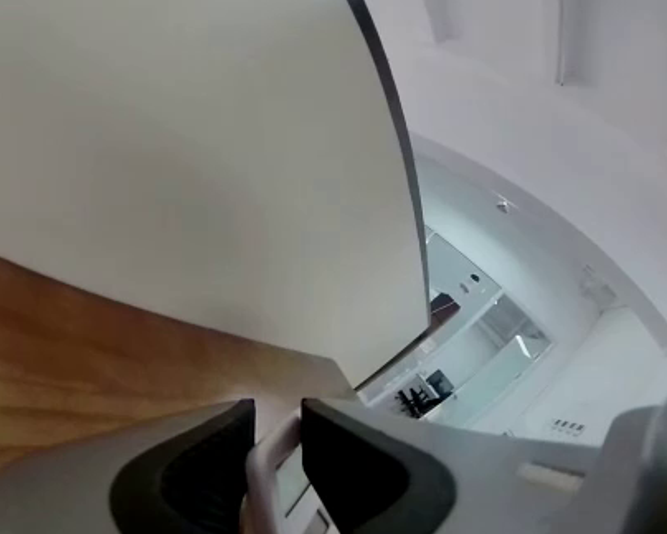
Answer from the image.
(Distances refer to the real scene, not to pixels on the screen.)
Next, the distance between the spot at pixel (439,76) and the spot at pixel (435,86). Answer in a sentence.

It comes to 0.15 m.

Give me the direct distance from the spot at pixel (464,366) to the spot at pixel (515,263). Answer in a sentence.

It comes to 1.69 m.

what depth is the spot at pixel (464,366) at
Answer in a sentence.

Its depth is about 3.63 m.

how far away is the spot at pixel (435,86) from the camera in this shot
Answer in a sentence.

Its depth is about 2.28 m.

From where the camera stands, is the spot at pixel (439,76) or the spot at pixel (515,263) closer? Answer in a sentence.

The spot at pixel (439,76) is closest.

